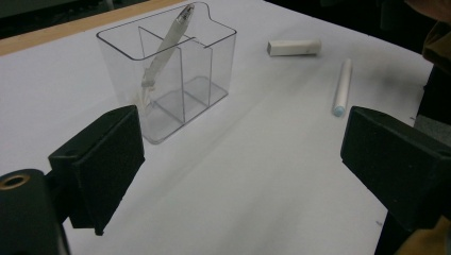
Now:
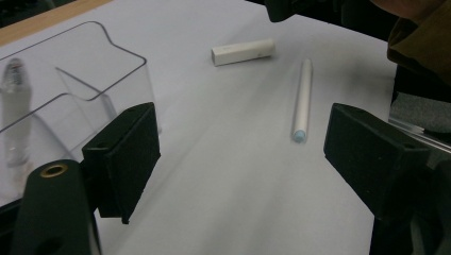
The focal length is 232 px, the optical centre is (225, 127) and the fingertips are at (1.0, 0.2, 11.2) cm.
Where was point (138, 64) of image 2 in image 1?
[230, 33]
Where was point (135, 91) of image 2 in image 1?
[225, 53]
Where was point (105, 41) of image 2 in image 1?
[206, 16]
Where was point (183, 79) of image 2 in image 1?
[244, 62]
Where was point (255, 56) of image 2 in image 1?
[304, 52]
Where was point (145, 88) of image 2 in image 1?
[230, 53]
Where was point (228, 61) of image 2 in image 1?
[280, 53]
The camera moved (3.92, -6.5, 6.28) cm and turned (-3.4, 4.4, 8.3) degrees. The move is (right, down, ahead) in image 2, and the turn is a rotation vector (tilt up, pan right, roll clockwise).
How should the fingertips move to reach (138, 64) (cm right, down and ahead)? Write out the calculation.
Match in image 1: (230, 33)
Lens distortion: small
Without the rotation = (230, 33) rotated by (3.4, -4.4, -8.3) degrees = (197, 18)
Parallax in x = 197 - 138 = 59 px
Pixels from centre = 197 - 225 = -28 px
Depth = (focal length * move right - pixels from centre * move ahead) / parallax = (232 * 3.92 - (-28) * 6.28) / 59 = (909.44 - (-175.84)) / 59 = 1085.28 / 59 = 18.4 cm
Right of the camera = (x - centre x) * depth / focal length = (138 - 225) * 18.4 / 232 = -6.9 cm
Down from the camera = (y - centre y) * depth / focal length = (64 - 127) * 18.4 / 232 = -5.0 cm
From the fingertips = (right, down, depth) - fingertips = (-6.9, -5.0, 18.4) - (1.0, 0.2, 11.2) = (-7.9, -5.2, 7.2) cm
Would closing now pinch that exact spot? no
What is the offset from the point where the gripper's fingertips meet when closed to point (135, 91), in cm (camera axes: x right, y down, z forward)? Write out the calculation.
Match in image 1: (225, 53)
Lens distortion: small
Without the rotation = (225, 53) rotated by (3.4, -4.4, -8.3) degrees = (195, 39)
Parallax in x = 195 - 135 = 60 px
Pixels from centre = 195 - 225 = -30 px
Depth = (focal length * move right - pixels from centre * move ahead) / parallax = (232 * 3.92 - (-30) * 6.28) / 60 = (909.44 - (-188.4)) / 60 = 1097.84 / 60 = 18.3 cm
Right of the camera = (x - centre x) * depth / focal length = (135 - 225) * 18.3 / 232 = -7.1 cm
Down from the camera = (y - centre y) * depth / focal length = (91 - 127) * 18.3 / 232 = -2.8 cm
From the fingertips = (right, down, depth) - fingertips = (-7.1, -2.8, 18.3) - (1.0, 0.2, 11.2) = (-8.1, -3.0, 7.1) cm
Would closing now pinch that exact spot? no
